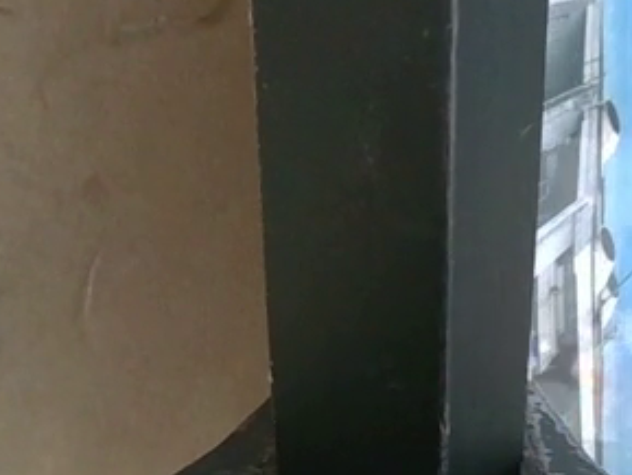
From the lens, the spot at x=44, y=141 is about 0.151 metres away.
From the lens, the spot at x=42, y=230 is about 0.155 metres away.
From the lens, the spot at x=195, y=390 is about 0.184 metres away.
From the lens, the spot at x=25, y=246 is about 0.153 metres away.
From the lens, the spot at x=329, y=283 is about 0.086 metres away.
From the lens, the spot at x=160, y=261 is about 0.171 metres away.
